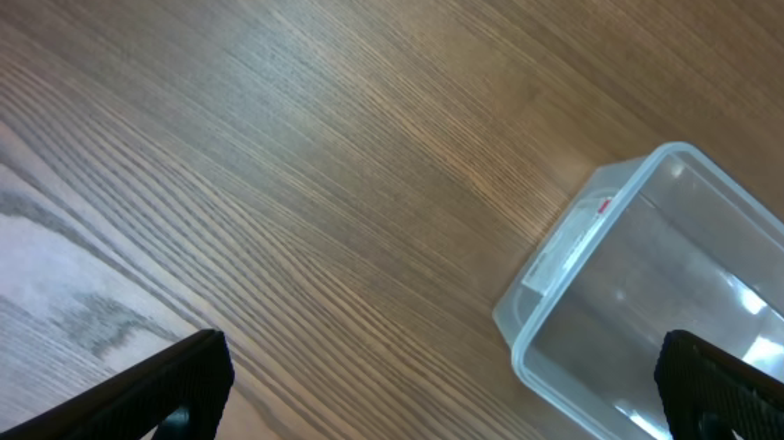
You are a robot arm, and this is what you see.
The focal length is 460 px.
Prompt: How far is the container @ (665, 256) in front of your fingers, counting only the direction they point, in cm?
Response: Roughly 26.0 cm ahead of the tips.

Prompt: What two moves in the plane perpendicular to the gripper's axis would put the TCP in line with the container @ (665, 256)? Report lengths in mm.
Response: You'd move 189 mm to the right and 151 mm down.

